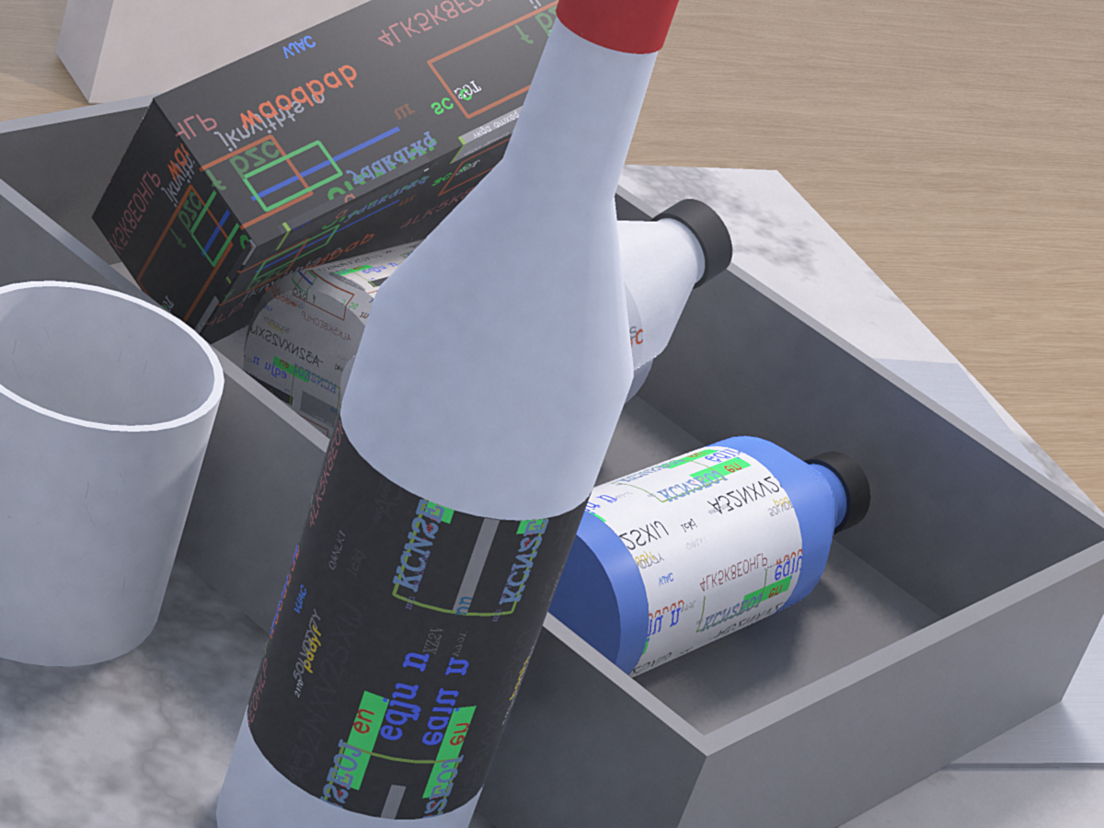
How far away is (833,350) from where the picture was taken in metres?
1.125

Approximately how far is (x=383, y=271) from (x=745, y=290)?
0.175 m

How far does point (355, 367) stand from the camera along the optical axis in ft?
2.699

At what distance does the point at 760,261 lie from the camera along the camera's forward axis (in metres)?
1.345

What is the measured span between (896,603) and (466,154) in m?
0.240

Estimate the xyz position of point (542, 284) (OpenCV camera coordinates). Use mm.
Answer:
(-3, -35, 786)

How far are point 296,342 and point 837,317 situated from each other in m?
0.358

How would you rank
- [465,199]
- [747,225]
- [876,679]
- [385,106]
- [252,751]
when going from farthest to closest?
1. [747,225]
2. [385,106]
3. [876,679]
4. [252,751]
5. [465,199]

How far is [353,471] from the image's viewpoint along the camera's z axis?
0.819 meters

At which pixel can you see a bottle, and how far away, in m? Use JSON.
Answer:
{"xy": [703, 547], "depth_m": 0.998}

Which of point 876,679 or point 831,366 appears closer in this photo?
point 876,679

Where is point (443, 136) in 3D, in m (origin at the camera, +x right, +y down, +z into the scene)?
(-0.038, -0.098, 1.041)

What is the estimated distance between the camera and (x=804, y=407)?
114.0 cm

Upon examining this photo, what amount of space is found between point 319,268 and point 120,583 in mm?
155

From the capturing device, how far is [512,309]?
2.580ft

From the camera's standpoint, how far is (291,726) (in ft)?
2.816

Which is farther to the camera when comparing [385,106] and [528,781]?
[385,106]

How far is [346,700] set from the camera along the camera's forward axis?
2.768 feet
